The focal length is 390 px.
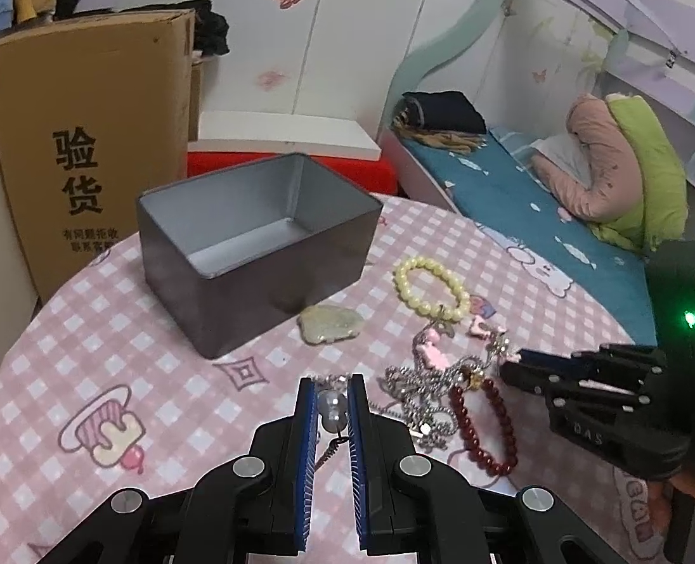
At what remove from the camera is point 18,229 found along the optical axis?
2.374ft

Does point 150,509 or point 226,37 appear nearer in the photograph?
point 150,509

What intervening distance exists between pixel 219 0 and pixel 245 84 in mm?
364

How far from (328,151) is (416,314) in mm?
1112

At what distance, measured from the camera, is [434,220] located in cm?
40.8

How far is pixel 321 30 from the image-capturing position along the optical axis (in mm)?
1255

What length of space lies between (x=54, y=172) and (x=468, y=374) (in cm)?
90.0

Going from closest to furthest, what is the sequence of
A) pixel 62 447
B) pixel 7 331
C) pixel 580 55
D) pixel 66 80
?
pixel 62 447 < pixel 66 80 < pixel 7 331 < pixel 580 55

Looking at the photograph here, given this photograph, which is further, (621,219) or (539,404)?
(621,219)

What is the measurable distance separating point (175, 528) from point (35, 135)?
90.6 cm

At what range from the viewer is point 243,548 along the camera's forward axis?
0.06 m

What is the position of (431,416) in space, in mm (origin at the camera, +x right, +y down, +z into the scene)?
(52, 82, 228)

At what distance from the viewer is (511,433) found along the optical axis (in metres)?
0.23

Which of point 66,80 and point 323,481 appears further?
point 66,80

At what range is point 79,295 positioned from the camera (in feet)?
0.76

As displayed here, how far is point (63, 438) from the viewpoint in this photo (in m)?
0.16

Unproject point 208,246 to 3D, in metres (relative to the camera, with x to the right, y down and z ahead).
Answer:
(-0.109, -0.028, 0.295)

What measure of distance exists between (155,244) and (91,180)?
0.71 meters

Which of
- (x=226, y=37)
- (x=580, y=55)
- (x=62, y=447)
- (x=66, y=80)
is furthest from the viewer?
(x=580, y=55)

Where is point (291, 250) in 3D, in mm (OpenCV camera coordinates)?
(-31, -18, 217)

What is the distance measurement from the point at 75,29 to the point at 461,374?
0.83 m

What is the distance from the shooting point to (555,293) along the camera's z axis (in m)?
0.37

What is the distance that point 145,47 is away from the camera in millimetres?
566
